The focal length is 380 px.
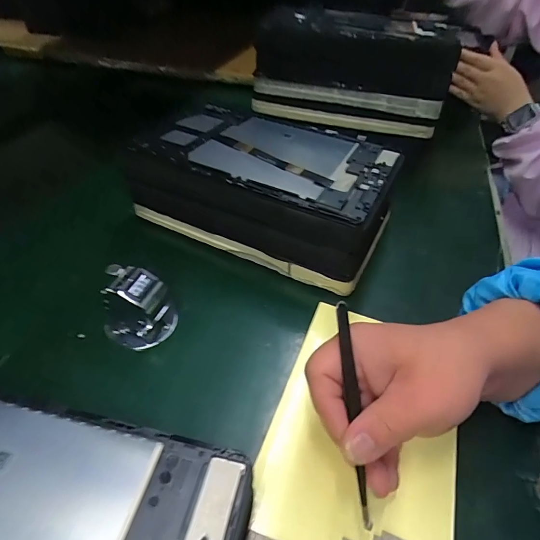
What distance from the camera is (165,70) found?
806 mm

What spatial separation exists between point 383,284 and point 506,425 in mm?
225

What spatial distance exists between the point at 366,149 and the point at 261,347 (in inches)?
9.12

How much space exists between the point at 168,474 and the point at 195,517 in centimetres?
2.3

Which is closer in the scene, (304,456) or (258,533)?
(258,533)

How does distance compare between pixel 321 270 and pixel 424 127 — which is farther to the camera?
pixel 424 127

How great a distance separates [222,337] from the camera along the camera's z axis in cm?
31.0

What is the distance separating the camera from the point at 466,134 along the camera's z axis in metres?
0.64

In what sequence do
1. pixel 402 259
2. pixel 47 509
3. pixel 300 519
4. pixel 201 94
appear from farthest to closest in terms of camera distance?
pixel 201 94 → pixel 402 259 → pixel 300 519 → pixel 47 509

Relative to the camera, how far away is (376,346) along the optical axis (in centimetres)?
23.0

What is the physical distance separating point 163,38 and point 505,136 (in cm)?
94.6

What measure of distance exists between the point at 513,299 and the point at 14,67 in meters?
1.12

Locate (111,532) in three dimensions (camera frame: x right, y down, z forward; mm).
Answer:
(-70, 116, 168)

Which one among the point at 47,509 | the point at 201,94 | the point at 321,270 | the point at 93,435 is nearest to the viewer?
the point at 47,509

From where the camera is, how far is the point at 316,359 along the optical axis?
0.762 ft

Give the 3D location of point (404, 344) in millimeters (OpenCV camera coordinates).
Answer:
(81, 45, 229)

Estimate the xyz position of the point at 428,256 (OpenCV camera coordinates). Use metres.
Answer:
(0.187, -0.016, 0.449)

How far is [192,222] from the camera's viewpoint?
0.38 m

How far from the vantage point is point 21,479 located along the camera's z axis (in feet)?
0.60

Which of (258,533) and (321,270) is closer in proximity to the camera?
(258,533)

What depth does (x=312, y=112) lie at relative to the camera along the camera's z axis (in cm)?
52.0

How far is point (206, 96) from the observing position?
2.719 feet

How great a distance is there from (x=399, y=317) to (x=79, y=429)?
0.38m
